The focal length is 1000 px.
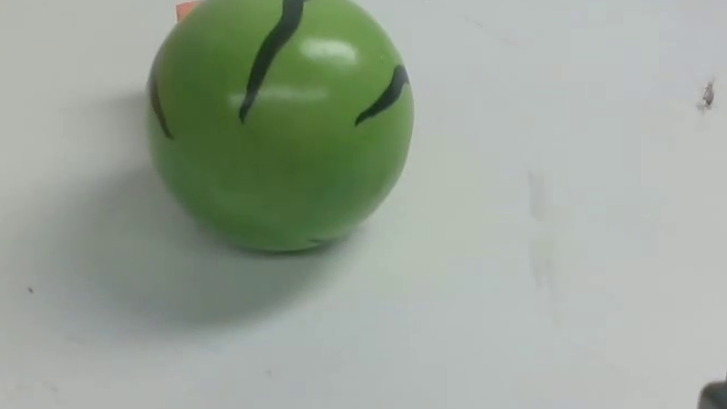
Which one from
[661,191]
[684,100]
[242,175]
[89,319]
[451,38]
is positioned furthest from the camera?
[451,38]

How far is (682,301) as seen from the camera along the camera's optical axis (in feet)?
0.95

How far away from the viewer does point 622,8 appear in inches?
15.96

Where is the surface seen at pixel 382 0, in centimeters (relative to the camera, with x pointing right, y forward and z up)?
(0.8, 40.7, 8.3)

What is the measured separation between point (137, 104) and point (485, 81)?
0.13 metres

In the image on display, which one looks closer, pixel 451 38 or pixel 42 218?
pixel 42 218

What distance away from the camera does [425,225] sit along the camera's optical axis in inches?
12.21

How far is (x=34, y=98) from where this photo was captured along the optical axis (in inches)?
13.96

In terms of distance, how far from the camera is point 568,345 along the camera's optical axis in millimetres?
277

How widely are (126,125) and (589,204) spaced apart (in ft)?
0.52

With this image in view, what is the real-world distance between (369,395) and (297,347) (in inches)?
0.98

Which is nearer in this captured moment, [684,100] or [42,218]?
[42,218]

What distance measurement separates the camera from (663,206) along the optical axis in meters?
0.32

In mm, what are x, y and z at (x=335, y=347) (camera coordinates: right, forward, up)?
(-8, 274, -39)

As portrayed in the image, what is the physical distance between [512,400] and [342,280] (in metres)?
0.06

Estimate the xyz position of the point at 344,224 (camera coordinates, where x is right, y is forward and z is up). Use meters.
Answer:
(-0.005, 0.279, -0.006)

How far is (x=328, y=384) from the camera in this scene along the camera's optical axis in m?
0.27

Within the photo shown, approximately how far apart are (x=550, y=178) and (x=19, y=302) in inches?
6.66

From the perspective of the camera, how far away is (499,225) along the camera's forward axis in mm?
311

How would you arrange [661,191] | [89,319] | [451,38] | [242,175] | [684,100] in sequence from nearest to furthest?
1. [242,175]
2. [89,319]
3. [661,191]
4. [684,100]
5. [451,38]

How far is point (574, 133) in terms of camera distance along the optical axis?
346 millimetres

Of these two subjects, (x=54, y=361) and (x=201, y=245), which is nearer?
(x=54, y=361)

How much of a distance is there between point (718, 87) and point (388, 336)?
0.562 ft
